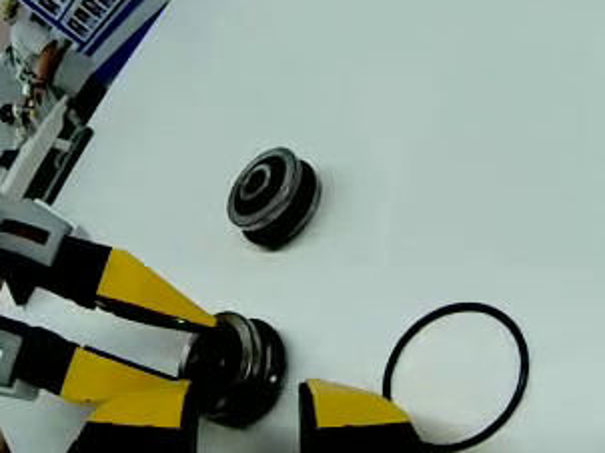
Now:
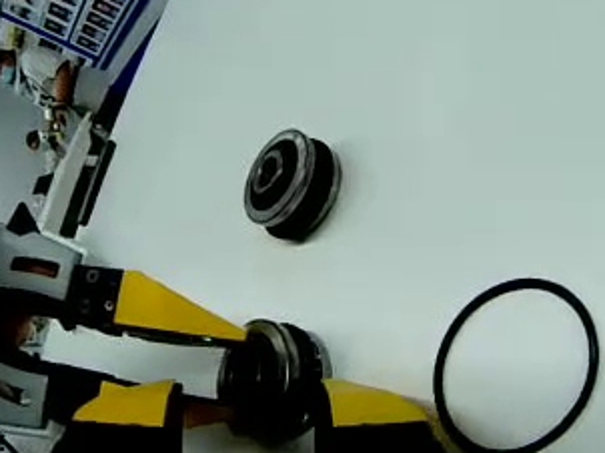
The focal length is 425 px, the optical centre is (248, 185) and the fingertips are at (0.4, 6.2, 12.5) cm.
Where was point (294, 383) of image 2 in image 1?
[254, 372]
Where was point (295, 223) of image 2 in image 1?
[273, 231]
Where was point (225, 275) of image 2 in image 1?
[199, 267]
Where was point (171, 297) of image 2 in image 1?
[153, 278]
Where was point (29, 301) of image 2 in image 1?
[11, 263]
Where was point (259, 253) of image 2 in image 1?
[234, 253]
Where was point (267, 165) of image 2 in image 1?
[255, 176]
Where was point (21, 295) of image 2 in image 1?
[6, 256]
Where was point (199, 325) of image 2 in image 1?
[175, 308]
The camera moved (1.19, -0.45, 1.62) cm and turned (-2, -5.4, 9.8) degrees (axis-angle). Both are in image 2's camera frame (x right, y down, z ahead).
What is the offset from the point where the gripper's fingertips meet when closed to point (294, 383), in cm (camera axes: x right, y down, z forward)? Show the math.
Same point in image 1: (254, 372)
Lens distortion: too large to triangulate
Estimated depth ≈ 11.9 cm
Right of the camera ≈ 1.4 cm
Down from the camera ≈ 6.0 cm
From the fingertips = (right, down, depth) − fingertips = (1.4, 6.0, 11.9) − (0.4, 6.2, 12.5) = (1.0, -0.2, -0.6) cm
Between the fingers? yes
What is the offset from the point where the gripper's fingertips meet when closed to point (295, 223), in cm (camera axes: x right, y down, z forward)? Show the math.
Same point in image 1: (273, 231)
Lens distortion: small
Corrected for the turn = (273, 231) rotated by (2, 5.4, -9.8) degrees = (320, 208)
Parallax in x = 320 − 295 = 25 px
Pixels from centre = 320 − 248 = 72 px
Depth = (focal length × move right − pixels from centre × move ahead) / parallax = (425 × 1.19 − 72 × 1.62) / 25 = (505.75 − 116.64) / 25 = 389.11 / 25 = 15.6 cm
Right of the camera = (x − centre x) × depth / focal length = (295 − 248) × 15.6 / 425 = 1.7 cm
Down from the camera = (y − centre y) × depth / focal length = (223 − 185) × 15.6 / 425 = 1.4 cm
From the fingertips = (right, down, depth) − fingertips = (1.7, 1.4, 15.6) − (0.4, 6.2, 12.5) = (1.3, -4.8, 3.1) cm
Between the fingers? no
